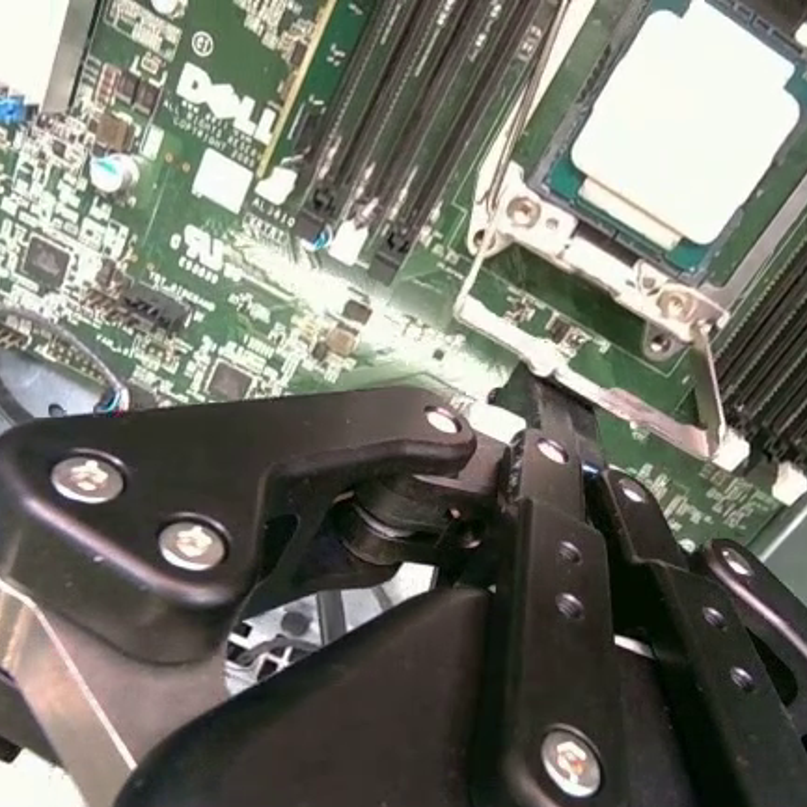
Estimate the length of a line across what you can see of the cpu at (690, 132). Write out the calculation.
Real span ≈ 4.4 cm
Endpoints: (610, 77), (759, 180)
Span in pixels = √((759 - 610)² + (180 - 77)²) = 181 px
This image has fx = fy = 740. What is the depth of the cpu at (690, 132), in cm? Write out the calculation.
Distance = focal length · real span / span in pixels = 740 · 4.4 / 181 = 18.0 cm
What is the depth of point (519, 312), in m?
0.206
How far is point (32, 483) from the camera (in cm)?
6.6
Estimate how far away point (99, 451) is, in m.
0.073
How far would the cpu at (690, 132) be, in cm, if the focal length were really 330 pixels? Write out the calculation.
Distance = focal length · real span / span in pixels = 330 · 4.4 / 181 = 8.0 cm
